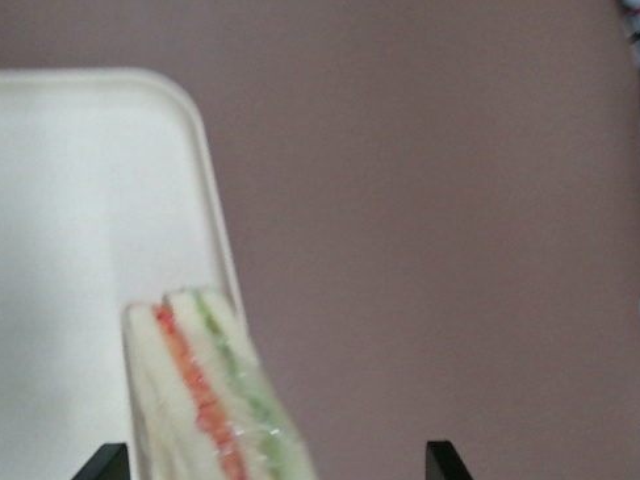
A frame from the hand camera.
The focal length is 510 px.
to reach the tray seen at 21,220 do the jaws go right?
1) Yes
2) No

2)

Would moving the gripper 5 centimetres in its pointing direction leave it still before the tray seen at 21,220?
1) No
2) Yes

2)

What vertical offset, in the gripper frame, lies between the tray seen at 21,220 and the gripper's approach axis?
1) 6.7 centimetres up
2) 6.7 centimetres down

1)

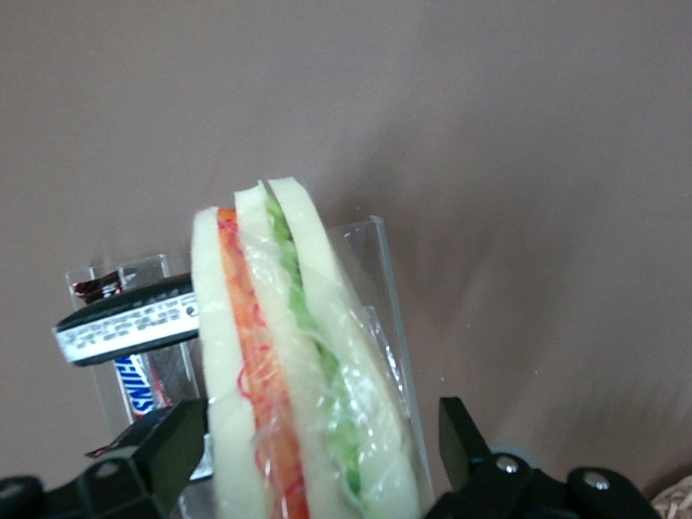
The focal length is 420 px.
What vertical offset, in the gripper frame, lies between the sandwich seen at 292,356 and the gripper's approach axis?
1) 2.9 centimetres up
2) 2.9 centimetres down

1)

